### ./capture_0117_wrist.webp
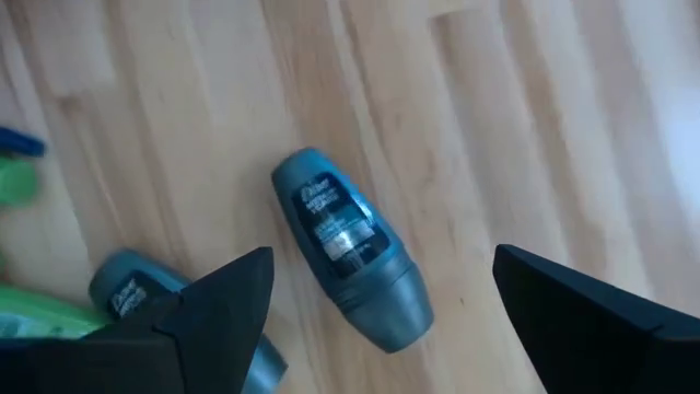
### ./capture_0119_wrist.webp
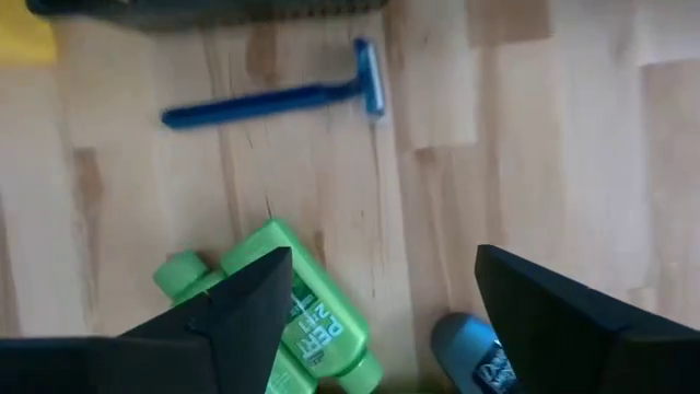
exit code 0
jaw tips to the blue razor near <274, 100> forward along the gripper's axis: 9 cm
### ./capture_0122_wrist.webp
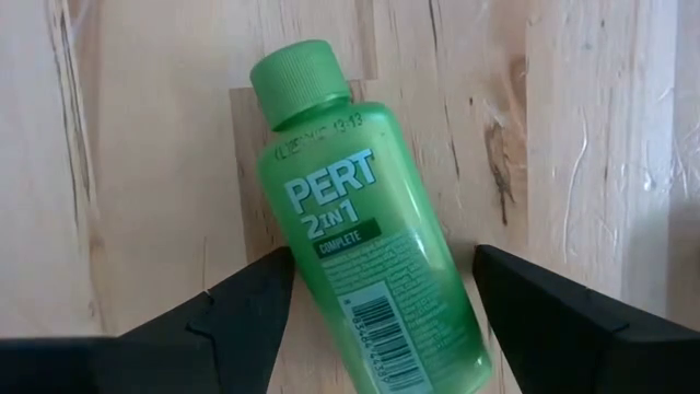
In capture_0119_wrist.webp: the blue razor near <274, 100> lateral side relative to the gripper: Left
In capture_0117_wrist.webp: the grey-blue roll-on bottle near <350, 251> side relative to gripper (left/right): Left
